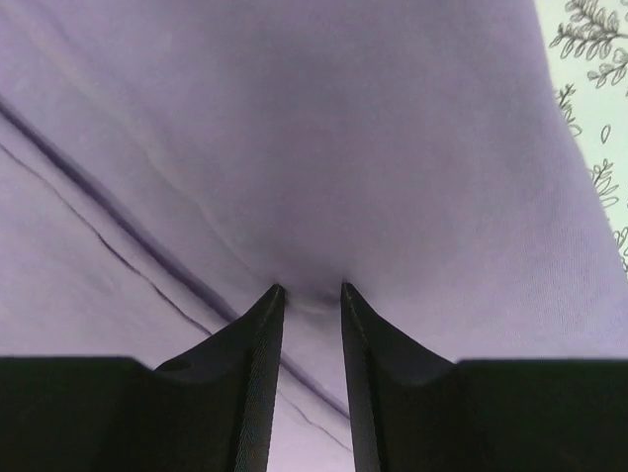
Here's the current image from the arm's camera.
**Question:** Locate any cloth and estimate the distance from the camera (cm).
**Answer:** x=344, y=117, 11.5cm

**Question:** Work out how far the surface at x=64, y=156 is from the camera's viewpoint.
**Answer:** I'd say 11.9cm.

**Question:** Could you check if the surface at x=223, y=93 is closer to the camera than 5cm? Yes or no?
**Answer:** No

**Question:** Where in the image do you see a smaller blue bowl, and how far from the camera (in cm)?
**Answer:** There isn't a smaller blue bowl in this view.

